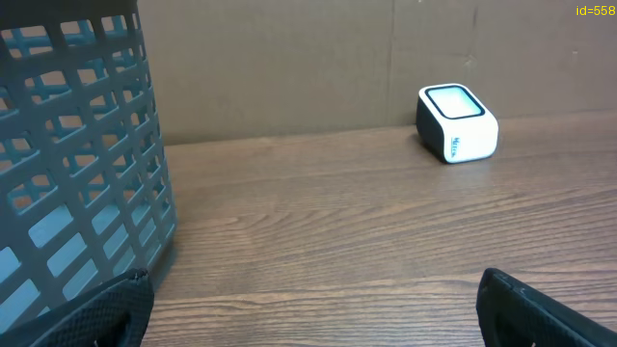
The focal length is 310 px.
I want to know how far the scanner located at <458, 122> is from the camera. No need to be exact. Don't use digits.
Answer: eighteen inches
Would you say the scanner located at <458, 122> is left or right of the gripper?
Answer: right
